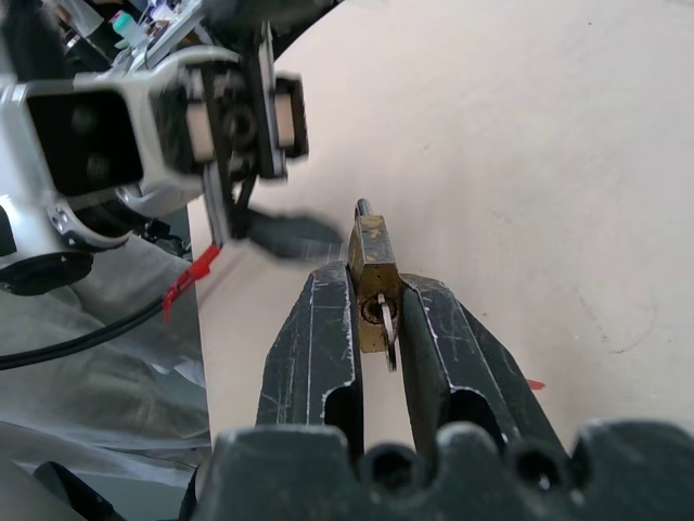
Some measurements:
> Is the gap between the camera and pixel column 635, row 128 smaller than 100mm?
No.
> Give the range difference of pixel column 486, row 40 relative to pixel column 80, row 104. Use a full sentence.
Along the viewing axis, pixel column 486, row 40 lies beyond pixel column 80, row 104 by 181mm.
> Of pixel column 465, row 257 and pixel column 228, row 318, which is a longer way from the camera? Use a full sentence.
Comparing pixel column 228, row 318 and pixel column 465, row 257, the more distant object is pixel column 228, row 318.
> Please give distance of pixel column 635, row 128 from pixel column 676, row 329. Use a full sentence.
A string stretched from pixel column 635, row 128 to pixel column 676, row 329 would measure 109mm.
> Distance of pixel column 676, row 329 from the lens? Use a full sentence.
Looking through the camera, pixel column 676, row 329 is about 155mm away.
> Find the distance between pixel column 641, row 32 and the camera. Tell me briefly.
The camera is separated from pixel column 641, row 32 by 245mm.
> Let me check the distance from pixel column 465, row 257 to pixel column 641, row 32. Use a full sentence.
The distance of pixel column 465, row 257 from pixel column 641, row 32 is about 171mm.
